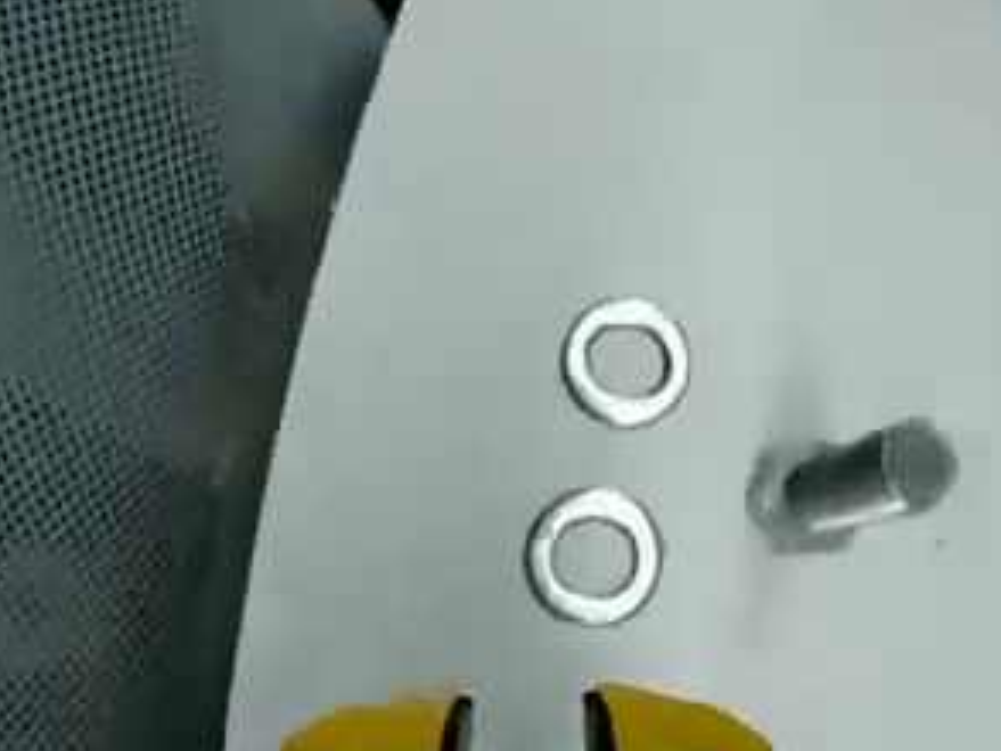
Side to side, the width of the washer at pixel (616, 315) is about 4 centimetres.
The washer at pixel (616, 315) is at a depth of 21 centimetres.
